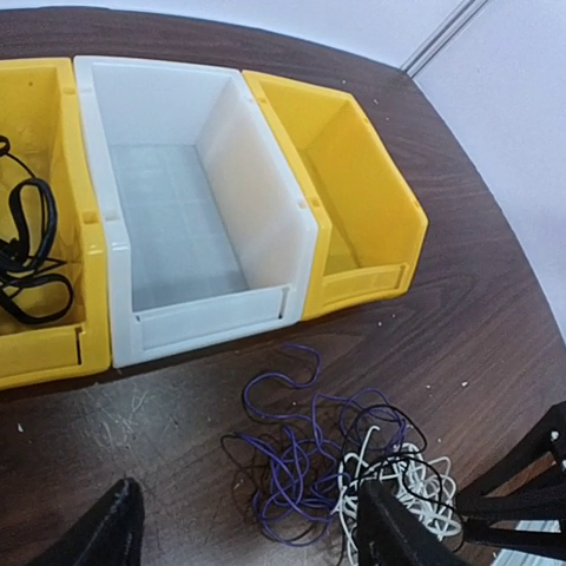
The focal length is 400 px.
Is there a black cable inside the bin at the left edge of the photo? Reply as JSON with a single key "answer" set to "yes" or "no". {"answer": "yes"}
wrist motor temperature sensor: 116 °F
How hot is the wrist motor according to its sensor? 116 °F
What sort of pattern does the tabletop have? Dark wood grain
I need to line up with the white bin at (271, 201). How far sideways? Just about 1.3 cm to the right.
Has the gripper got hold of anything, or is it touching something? Possibly touching the tangled cords
